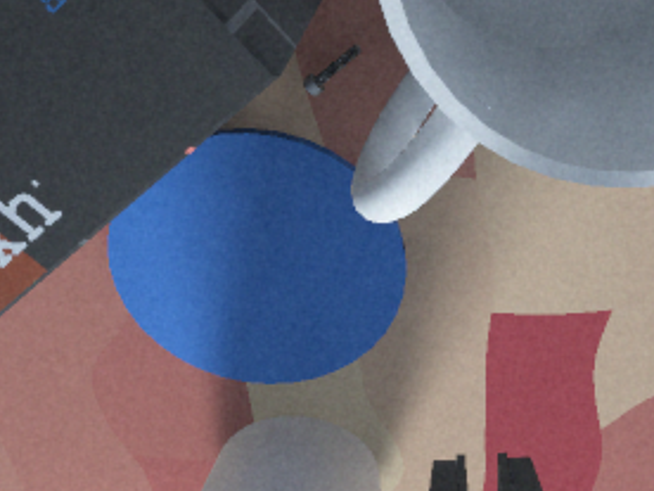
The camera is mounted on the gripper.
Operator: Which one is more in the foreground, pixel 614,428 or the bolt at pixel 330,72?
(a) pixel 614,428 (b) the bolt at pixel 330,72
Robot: b
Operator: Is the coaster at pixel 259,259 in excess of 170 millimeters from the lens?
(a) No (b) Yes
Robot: b
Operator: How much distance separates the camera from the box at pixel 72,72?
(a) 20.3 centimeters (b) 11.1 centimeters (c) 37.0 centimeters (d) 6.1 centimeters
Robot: b
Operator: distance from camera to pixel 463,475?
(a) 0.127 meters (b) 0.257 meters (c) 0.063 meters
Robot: a
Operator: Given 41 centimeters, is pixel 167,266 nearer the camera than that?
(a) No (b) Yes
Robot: b
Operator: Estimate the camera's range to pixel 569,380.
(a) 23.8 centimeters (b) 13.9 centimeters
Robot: a
